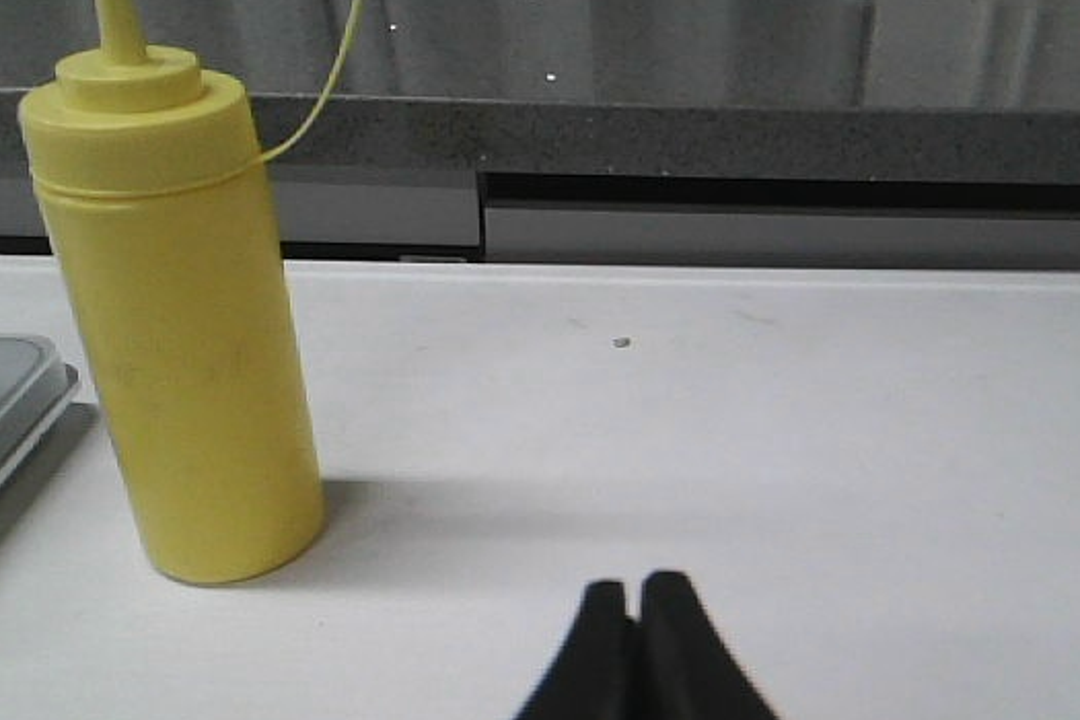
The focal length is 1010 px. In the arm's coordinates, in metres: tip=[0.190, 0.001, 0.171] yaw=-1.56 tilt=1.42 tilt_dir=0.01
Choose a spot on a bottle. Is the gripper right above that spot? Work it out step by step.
Bottle: at (140, 138)
Where the gripper would land: below the picture
Offset right in the picture ≈ -0.136 m
Offset up in the picture ≈ 0.180 m
Picture right, in the arm's axes = (cos(yaw), sin(yaw)) = (cos(-1.56), sin(-1.56)) = (0.011, -1.000)
Picture up, in the arm's axes = (-sin(yaw), cos(yaw)) = (1.000, 0.011)
Move = offset right · picture right + offset up · picture up = -0.136 · (0.011, -1.000) + 0.180 · (1.000, 0.011) = (0.179, 0.138) m
New position = tip + move = (0.190, 0.001) + (0.179, 0.138) = (0.369, 0.139) m
Distance to move = √(0.179² + 0.138²) = 0.226 m
Lined up (within 0.02 m)? 0.226 ≥ 0.02, so no
